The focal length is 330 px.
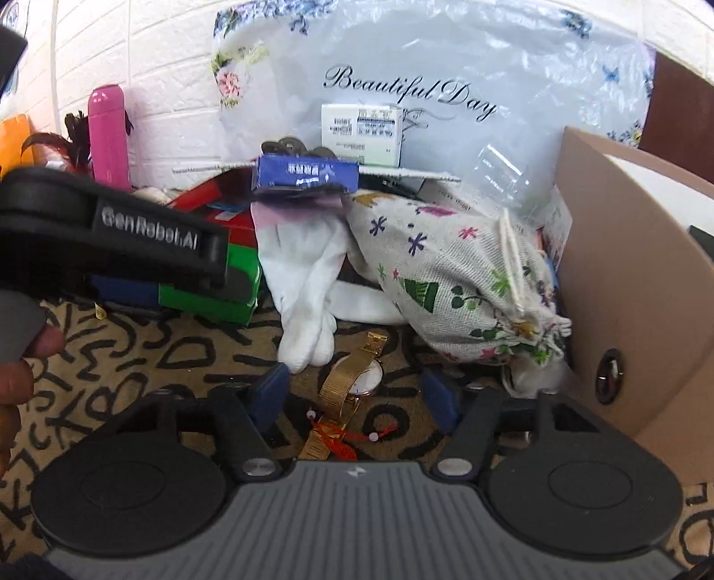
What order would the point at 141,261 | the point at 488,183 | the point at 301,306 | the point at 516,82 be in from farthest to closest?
the point at 488,183
the point at 516,82
the point at 301,306
the point at 141,261

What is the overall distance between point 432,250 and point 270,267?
113 millimetres

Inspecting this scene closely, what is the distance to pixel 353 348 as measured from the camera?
0.627ft

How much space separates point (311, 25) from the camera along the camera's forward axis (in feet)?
0.856

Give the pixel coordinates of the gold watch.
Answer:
(353, 379)

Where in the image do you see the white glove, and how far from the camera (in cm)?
(308, 285), 19.7 cm

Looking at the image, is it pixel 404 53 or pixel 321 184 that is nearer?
pixel 321 184

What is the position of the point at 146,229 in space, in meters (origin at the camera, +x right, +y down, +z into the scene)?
(-0.066, -0.019, 0.087)

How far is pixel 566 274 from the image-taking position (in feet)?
0.709

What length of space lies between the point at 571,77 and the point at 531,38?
5.3 cm

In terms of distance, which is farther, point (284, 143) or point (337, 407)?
point (284, 143)

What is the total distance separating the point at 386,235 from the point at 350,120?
18.5cm

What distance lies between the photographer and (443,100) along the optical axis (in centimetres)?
27.9

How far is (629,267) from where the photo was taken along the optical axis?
11.9cm

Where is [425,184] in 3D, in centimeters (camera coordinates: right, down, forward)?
(5.5, -9.1, 26.5)

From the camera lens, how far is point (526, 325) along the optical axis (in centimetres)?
12.1

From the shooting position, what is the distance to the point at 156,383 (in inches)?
6.50

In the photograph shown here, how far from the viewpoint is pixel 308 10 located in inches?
9.86

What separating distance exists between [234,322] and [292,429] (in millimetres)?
87
